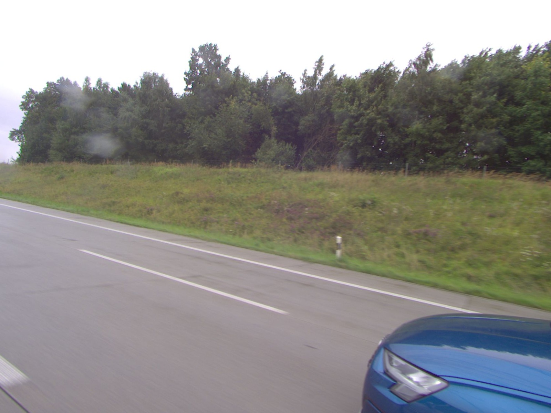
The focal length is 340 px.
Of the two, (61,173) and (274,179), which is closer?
(274,179)

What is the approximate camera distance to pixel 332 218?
1839cm

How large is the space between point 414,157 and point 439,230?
61.6 ft

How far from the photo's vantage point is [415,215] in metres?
17.7

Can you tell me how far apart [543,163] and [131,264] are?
1264 inches

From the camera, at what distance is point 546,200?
57.3ft

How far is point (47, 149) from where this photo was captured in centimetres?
6196

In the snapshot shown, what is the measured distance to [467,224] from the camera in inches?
631

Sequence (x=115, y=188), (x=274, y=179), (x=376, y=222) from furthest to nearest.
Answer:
(x=115, y=188) → (x=274, y=179) → (x=376, y=222)

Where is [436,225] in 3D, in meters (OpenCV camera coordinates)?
(8.07, 0.94, 16.77)

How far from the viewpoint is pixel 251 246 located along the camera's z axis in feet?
46.8

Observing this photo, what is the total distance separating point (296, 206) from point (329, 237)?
4.88 m

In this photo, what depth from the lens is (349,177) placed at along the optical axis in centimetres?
2494

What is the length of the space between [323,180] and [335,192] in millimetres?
2407

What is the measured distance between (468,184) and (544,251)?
8575 mm

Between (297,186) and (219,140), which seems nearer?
(297,186)

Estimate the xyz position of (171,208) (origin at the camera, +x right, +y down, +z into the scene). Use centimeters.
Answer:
(-729, 12, 2405)

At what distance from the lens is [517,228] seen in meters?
15.3

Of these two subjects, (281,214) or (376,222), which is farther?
(281,214)

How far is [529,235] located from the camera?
47.8ft

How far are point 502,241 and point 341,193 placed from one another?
33.6ft

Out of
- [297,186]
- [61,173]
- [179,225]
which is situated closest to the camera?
[179,225]

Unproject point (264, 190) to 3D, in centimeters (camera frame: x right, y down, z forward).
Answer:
(-76, -117, 2543)
